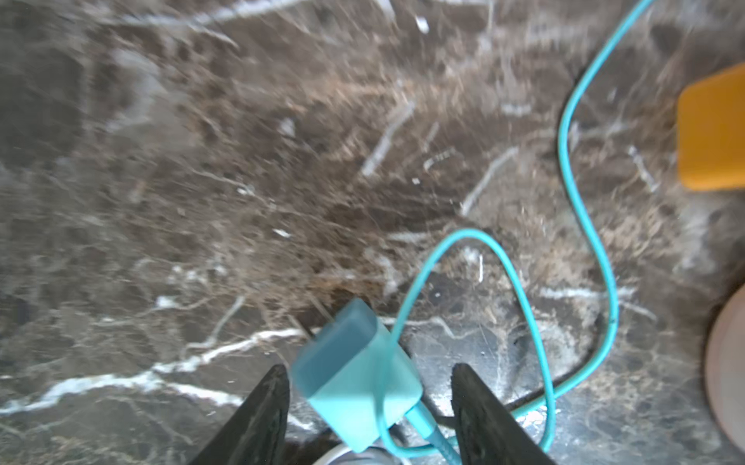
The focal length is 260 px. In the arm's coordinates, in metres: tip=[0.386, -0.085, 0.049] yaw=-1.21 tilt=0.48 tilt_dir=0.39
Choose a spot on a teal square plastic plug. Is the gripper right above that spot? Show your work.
Teal square plastic plug: at (337, 364)
Spot straight below the gripper: (367, 365)
Gap right in the image ≈ -0.012 m
Gap up in the image ≈ 0.000 m
Image right, in the arm's axes = (cos(yaw), sin(yaw)) = (cos(-1.21), sin(-1.21)) = (0.353, -0.936)
Image up, in the arm's axes = (-sin(yaw), cos(yaw)) = (0.936, 0.353)
Move = gap right × image right + gap up × image up = -0.012 × (0.353, -0.936) + 0.000 × (0.936, 0.353) = (-0.004, 0.011) m
Goal = tip + move = (0.386, -0.085) + (-0.004, 0.011) = (0.382, -0.074) m
Length of the move = √((-0.004)² + 0.011²) = 0.012 m
Lined up (within 0.02 m)? 0.012 < 0.02, so yes
